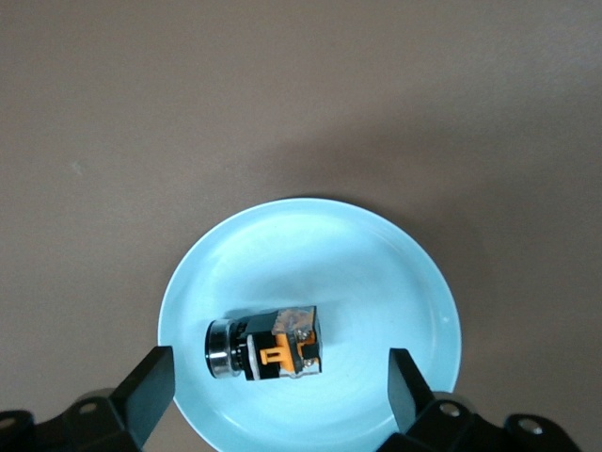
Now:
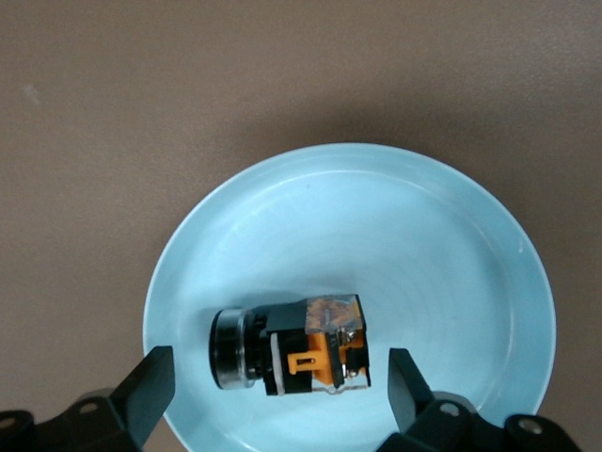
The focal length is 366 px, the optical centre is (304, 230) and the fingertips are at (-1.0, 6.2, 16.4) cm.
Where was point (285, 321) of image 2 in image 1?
[259, 326]
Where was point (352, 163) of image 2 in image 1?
[309, 210]
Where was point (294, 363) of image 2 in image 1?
[265, 356]
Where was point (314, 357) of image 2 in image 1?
[279, 351]
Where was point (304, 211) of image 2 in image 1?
[274, 245]
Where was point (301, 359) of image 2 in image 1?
[270, 353]
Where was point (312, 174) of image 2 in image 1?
[279, 218]
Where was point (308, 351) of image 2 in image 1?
[275, 347]
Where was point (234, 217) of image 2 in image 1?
[223, 251]
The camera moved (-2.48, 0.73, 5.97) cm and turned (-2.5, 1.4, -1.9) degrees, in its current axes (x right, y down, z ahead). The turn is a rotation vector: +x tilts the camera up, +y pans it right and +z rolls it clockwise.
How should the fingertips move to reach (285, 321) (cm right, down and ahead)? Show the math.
Same point in image 1: (259, 326)
Lens distortion: small
Without the rotation = (259, 326) rotated by (2.5, -1.4, 1.9) degrees = (248, 308)
Disparity in x = 248 − 285 = -37 px
Pixels from centre = 248 − 304 = -56 px
Depth = (focal length × move right − pixels from centre × move ahead) / disparity = (366 × (-2.48) − (-56) × 5.97) / (-37) = (-907.68 − (-334.32)) / (-37) = -573.36 / (-37) = 15.5 cm
Right of the camera = (x − centre x) × depth / focal length = (285 − 304) × 15.5 / 366 = -0.8 cm
Down from the camera = (y − centre y) × depth / focal length = (321 − 230) × 15.5 / 366 = 3.9 cm
Offset = (right, down, depth) − fingertips = (-0.8, 3.9, 15.5) − (-1.0, 6.2, 16.4) = (0.2, -2.3, -0.9) cm
If I closed now, would that point be between the fingertips? no
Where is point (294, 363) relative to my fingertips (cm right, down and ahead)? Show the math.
Same point in image 1: (265, 356)
Lens distortion: small
Without the rotation = (265, 356) rotated by (2.5, -1.4, 1.9) degrees = (253, 337)
Disparity in x = 253 − 294 = -41 px
Pixels from centre = 253 − 304 = -51 px
Depth = (focal length × move right − pixels from centre × move ahead) / disparity = (366 × (-2.48) − (-51) × 5.97) / (-41) = (-907.68 − (-304.47)) / (-41) = -603.21 / (-41) = 14.7 cm
Right of the camera = (x − centre x) × depth / focal length = (294 − 304) × 14.7 / 366 = -0.4 cm
Down from the camera = (y − centre y) × depth / focal length = (363 − 230) × 14.7 / 366 = 5.3 cm
Offset = (right, down, depth) − fingertips = (-0.4, 5.3, 14.7) − (-1.0, 6.2, 16.4) = (0.6, -0.9, -1.7) cm
If I closed now, would that point be between the fingertips? yes
